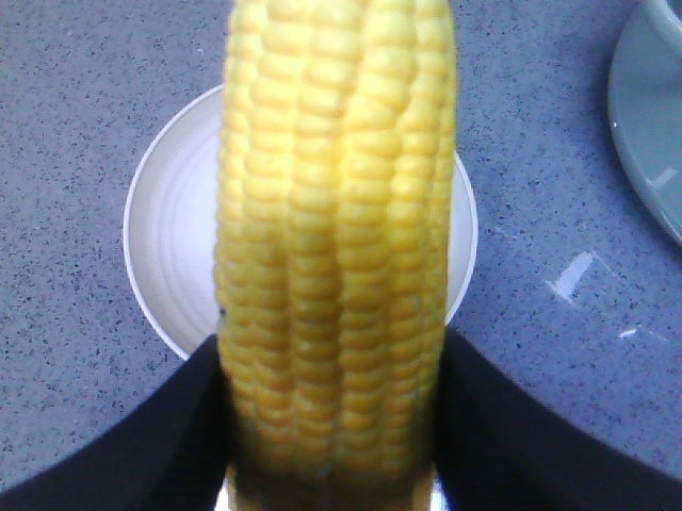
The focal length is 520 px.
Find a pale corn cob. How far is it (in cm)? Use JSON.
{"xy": [337, 135], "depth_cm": 8.1}
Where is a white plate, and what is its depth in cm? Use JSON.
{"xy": [168, 218], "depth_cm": 29.8}
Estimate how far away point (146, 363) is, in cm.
28.4
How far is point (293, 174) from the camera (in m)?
0.083
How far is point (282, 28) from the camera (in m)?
0.081
